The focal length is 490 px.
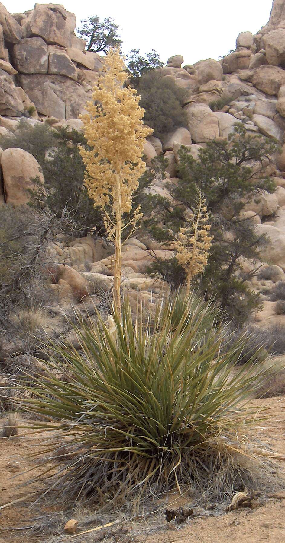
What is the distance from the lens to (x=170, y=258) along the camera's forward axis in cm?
1407

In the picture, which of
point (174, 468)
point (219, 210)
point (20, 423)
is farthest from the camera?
point (219, 210)

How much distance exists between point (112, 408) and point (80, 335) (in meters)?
0.61

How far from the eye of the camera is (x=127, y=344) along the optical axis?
139 inches

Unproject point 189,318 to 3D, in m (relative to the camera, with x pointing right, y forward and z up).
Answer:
(0.38, 3.92, -0.37)

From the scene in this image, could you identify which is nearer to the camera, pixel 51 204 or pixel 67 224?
pixel 67 224

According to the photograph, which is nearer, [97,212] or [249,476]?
[249,476]

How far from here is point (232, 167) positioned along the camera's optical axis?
14.8 metres

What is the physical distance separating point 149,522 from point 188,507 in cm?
26

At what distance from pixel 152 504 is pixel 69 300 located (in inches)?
332

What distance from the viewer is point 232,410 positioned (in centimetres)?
334

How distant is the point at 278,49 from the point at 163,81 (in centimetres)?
882

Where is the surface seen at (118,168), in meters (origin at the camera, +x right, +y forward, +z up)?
(-0.28, 5.49, 1.16)

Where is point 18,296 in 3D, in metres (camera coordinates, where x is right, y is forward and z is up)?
(-1.73, 6.81, -0.35)

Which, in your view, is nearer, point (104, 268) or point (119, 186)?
point (119, 186)

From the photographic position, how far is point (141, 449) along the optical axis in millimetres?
2926

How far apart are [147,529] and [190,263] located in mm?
6436

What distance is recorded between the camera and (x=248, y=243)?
45.9ft

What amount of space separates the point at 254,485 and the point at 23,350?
3.85 meters

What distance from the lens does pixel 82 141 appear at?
20.3 meters

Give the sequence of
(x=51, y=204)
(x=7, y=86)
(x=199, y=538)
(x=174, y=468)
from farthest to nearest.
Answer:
(x=7, y=86) > (x=51, y=204) > (x=174, y=468) > (x=199, y=538)

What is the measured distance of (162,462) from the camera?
117 inches

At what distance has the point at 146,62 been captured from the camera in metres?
38.8
